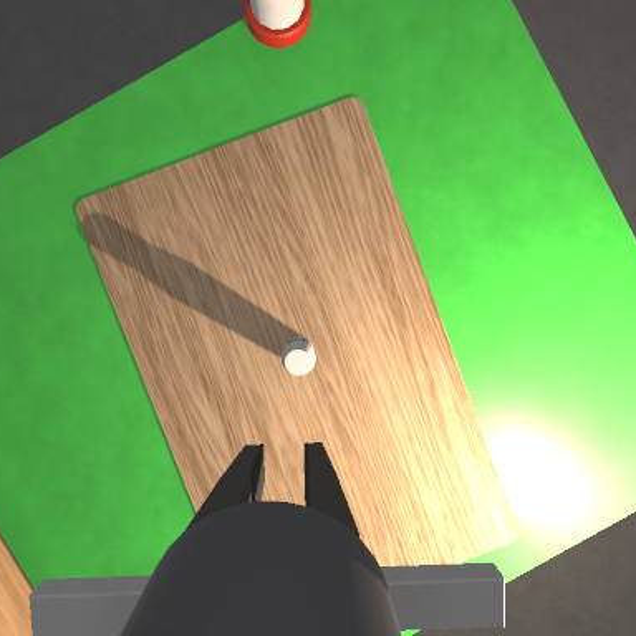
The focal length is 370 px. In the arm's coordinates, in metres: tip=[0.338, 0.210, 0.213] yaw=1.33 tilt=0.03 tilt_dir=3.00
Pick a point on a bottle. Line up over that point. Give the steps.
Bottle: pixel (298, 356)
Going straight down, the gripper lands at: (295, 366)
Offset right in the picture ≈ 0.004 m
Offset up in the picture ≈ 0.010 m
Picture right, in the arm's axes = (cos(yaw), sin(yaw)) = (cos(1.33), sin(1.33)) = (0.238, 0.971)
Picture up, in the arm's axes = (-sin(yaw), cos(yaw)) = (-0.971, 0.238)
Move = offset right * picture right + offset up * picture up = 0.004 * (0.238, 0.971) + 0.010 * (-0.971, 0.238) = (-0.009, 0.006) m
New position = tip + move = (0.338, 0.210) + (-0.009, 0.006) = (0.329, 0.216) m
Distance to move = sqrt((-0.009)^2 + 0.006^2) = 0.011 m
Lined up before the move (within 0.02 m)? 0.011 < 0.02, so yes
